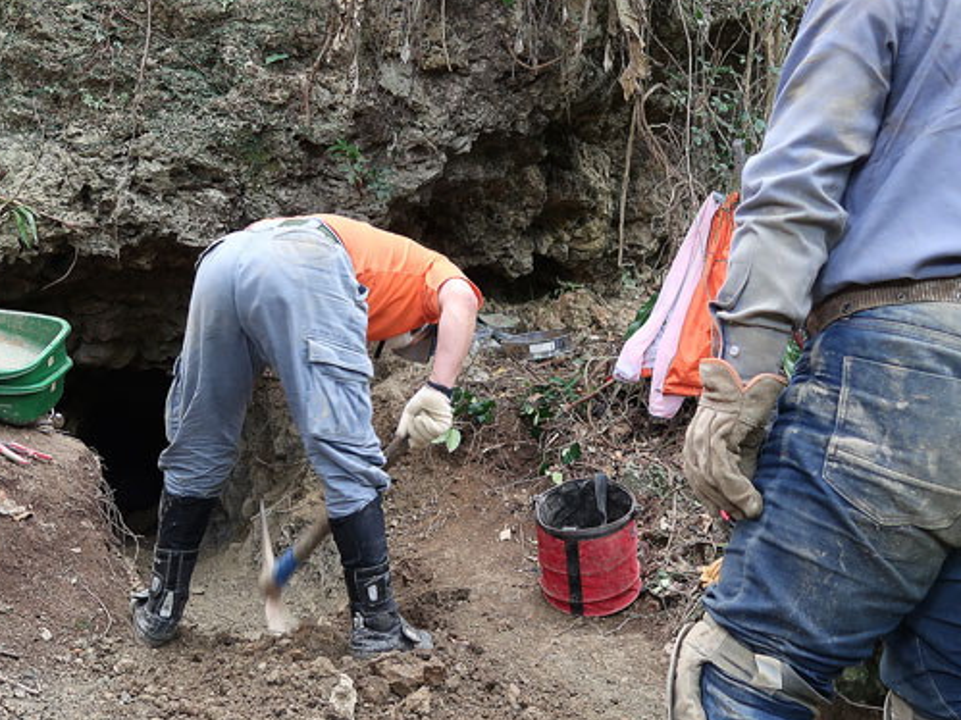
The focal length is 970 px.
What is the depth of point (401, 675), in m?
2.896
